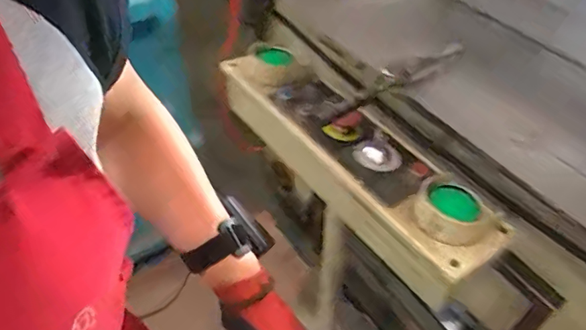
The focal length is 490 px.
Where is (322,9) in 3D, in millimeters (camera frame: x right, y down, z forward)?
(60, -317, 1005)

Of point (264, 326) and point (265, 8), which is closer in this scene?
point (264, 326)

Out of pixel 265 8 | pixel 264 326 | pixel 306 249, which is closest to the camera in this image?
pixel 264 326

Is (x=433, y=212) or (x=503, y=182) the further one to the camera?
(x=503, y=182)

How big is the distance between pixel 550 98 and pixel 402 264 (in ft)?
1.20

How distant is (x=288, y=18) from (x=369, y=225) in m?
0.55

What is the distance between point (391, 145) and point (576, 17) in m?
0.31

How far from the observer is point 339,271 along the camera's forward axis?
1.30 meters

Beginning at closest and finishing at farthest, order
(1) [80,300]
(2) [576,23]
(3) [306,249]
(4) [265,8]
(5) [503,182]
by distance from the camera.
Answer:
(1) [80,300] → (2) [576,23] → (5) [503,182] → (4) [265,8] → (3) [306,249]

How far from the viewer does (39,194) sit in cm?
18.5

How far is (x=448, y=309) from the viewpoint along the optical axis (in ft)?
3.89

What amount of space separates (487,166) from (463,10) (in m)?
0.27

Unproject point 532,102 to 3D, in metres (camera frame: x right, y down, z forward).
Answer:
(0.393, -0.103, 0.808)

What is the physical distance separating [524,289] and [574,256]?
8.5 cm

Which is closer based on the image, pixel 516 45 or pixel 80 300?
pixel 80 300

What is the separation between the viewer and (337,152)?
730 millimetres

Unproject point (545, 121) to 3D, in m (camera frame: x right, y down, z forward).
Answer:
(0.406, -0.070, 0.791)

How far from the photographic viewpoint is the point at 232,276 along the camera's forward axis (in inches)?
17.52

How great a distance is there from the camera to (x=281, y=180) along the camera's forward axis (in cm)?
151.6

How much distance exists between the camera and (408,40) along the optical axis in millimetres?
885

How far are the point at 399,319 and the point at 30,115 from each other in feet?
3.88

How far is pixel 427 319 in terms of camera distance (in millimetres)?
1189

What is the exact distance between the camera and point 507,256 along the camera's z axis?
2.443 feet
